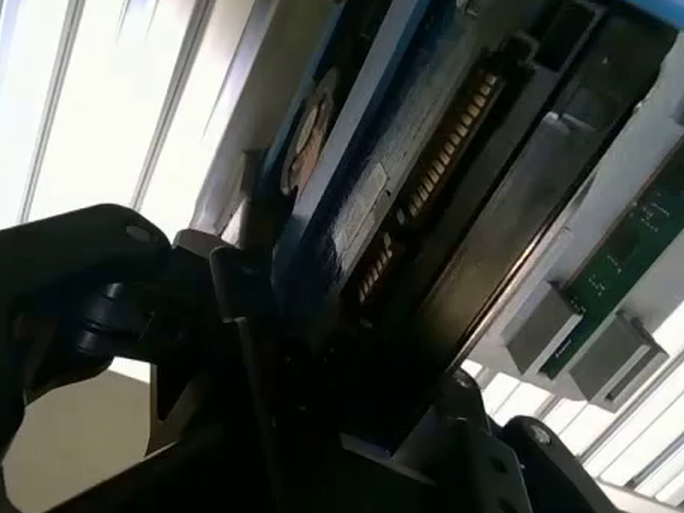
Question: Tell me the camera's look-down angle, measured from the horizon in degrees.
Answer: 61 deg.

